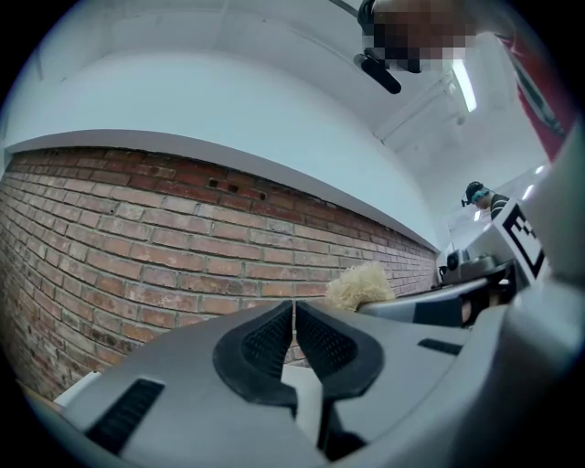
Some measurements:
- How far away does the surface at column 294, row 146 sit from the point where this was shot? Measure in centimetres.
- 53.9 centimetres
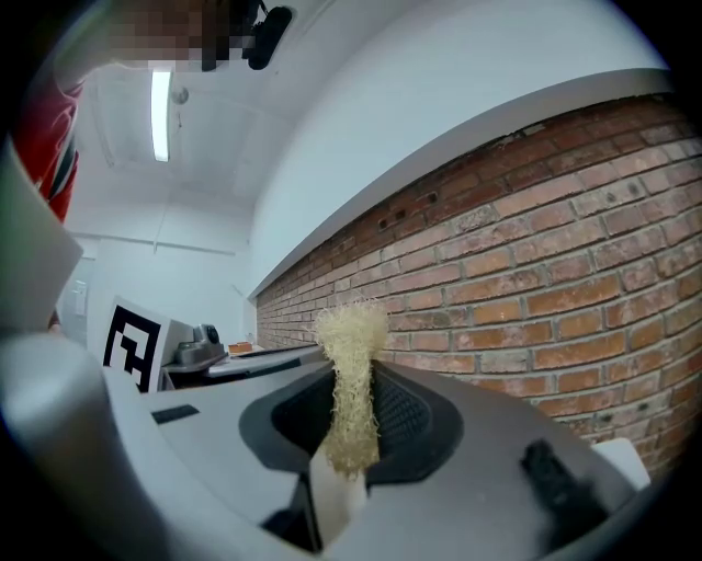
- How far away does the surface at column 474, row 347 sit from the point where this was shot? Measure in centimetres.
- 33.8 centimetres
